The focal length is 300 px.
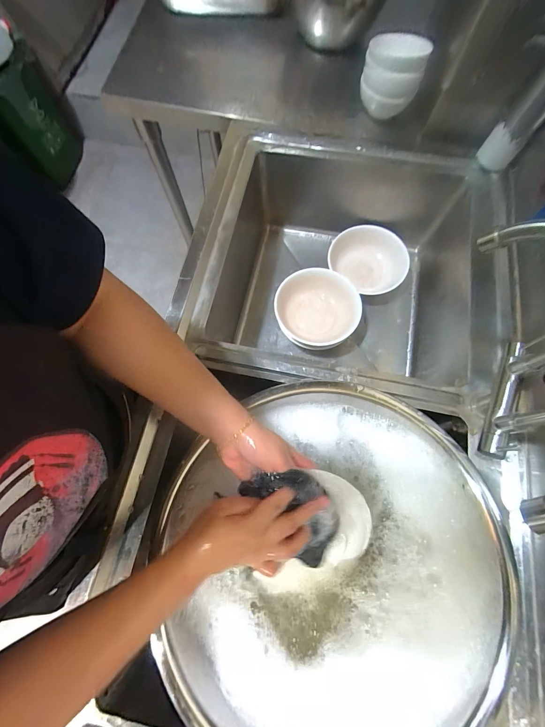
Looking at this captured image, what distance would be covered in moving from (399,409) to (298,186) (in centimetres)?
58.9

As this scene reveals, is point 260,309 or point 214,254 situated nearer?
point 214,254

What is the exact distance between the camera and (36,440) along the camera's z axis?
21.1cm

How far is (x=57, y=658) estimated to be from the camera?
25.8cm

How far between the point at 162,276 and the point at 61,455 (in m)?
1.535

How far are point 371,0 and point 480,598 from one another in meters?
1.024

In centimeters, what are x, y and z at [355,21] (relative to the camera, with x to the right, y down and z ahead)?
(18.1, -74.2, 65.7)

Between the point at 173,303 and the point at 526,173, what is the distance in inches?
27.01

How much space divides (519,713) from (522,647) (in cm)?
6.7

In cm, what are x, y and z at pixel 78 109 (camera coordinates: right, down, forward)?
(-118.9, -155.7, 185.5)

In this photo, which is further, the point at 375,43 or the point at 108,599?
the point at 375,43

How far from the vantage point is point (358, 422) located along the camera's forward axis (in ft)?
1.510

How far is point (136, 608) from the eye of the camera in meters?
0.289

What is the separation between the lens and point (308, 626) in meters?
0.390

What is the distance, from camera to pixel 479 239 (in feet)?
0.994

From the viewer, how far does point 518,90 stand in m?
0.513

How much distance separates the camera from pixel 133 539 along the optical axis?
1.405 ft

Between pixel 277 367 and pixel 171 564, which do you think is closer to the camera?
pixel 171 564

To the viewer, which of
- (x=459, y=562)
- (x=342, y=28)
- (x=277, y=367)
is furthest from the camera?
(x=342, y=28)

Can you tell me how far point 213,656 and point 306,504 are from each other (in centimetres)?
22.6

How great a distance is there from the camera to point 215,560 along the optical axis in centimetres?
31.6

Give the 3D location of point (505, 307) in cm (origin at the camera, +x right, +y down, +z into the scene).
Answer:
(38.8, -9.3, 50.3)

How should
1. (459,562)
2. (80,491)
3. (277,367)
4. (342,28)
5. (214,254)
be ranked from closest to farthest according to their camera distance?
(80,491)
(459,562)
(277,367)
(214,254)
(342,28)
